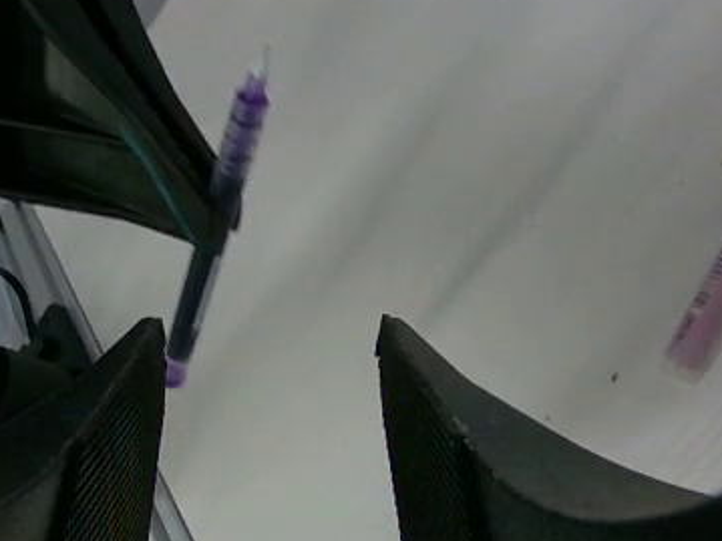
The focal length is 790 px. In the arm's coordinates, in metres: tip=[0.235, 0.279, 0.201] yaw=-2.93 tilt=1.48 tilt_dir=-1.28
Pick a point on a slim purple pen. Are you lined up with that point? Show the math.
Slim purple pen: at (702, 326)
Going straight down, the gripper lands at: (653, 516)
Error right in the picture ≈ 0.036 m
Error up in the picture ≈ 0.056 m
Picture right, in the arm's axes = (cos(yaw), sin(yaw)) = (cos(-2.93), sin(-2.93)) = (-0.978, -0.210)
Picture up, in the arm's axes = (-sin(yaw), cos(yaw)) = (0.210, -0.978)
Move = error right * picture right + error up * picture up = 0.036 * (-0.978, -0.210) + 0.056 * (0.210, -0.978) = (-0.023, -0.062) m
Goal = tip + move = (0.235, 0.279) + (-0.023, -0.062) = (0.212, 0.217) m
Length of the move = sqrt((-0.023)^2 + (-0.062)^2) = 0.066 m
Lined up (within 0.02 m)? 0.066 >= 0.02, so no
